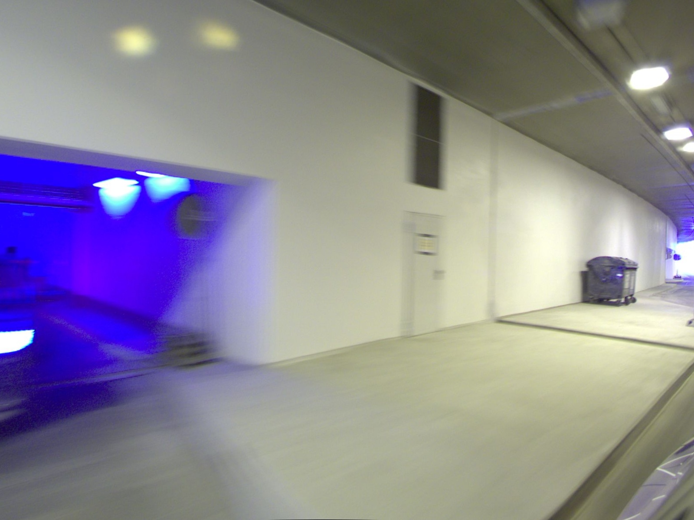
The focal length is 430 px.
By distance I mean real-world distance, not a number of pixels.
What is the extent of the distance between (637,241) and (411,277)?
682 inches

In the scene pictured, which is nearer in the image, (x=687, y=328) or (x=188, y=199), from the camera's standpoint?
(x=188, y=199)

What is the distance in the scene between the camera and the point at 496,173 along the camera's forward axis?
31.1ft

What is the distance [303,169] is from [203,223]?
1.50m

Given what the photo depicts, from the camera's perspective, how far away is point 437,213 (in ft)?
25.7

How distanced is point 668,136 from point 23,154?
12839 mm

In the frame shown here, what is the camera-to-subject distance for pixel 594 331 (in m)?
8.40

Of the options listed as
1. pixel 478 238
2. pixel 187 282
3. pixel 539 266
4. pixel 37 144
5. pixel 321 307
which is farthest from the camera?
pixel 539 266

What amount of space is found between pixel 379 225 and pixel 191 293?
122 inches

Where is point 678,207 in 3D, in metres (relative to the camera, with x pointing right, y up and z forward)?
(19.59, 2.99, 26.59)

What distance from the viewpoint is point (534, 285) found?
1111cm

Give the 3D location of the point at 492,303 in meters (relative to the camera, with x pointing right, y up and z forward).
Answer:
(3.12, -0.90, 9.45)

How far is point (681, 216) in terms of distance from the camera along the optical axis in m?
31.6

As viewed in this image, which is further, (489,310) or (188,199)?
(489,310)

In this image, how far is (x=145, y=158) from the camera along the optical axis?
425 centimetres

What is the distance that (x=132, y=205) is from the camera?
8190 mm

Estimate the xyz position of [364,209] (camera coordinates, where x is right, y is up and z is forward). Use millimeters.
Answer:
(257, 743, 6531)

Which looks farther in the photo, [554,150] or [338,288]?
[554,150]

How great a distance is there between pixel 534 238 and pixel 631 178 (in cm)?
876

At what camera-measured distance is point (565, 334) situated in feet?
25.5

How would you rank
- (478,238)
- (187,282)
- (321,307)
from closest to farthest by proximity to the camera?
(321,307), (187,282), (478,238)

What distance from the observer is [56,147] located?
149 inches

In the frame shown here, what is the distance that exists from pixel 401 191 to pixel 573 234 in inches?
331
